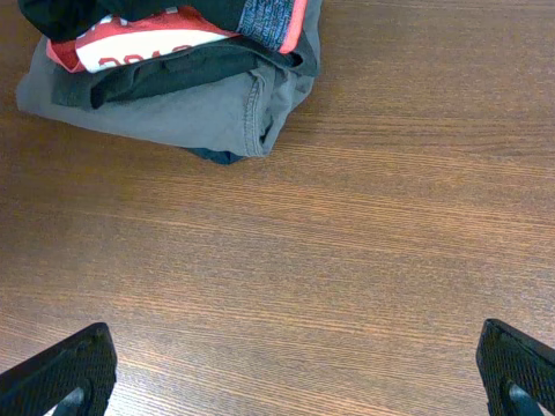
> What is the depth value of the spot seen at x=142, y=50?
0.31 m.
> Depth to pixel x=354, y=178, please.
0.35 m.
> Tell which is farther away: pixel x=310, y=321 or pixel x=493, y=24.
Pixel x=493, y=24.
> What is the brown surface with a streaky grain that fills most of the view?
It is a wood-grain surface, like a tabletop.
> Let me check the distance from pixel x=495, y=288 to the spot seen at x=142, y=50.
0.34 m.
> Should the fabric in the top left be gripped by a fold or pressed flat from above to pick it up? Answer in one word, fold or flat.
Fold
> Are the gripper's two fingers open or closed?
They are open, with a wide gap between them.
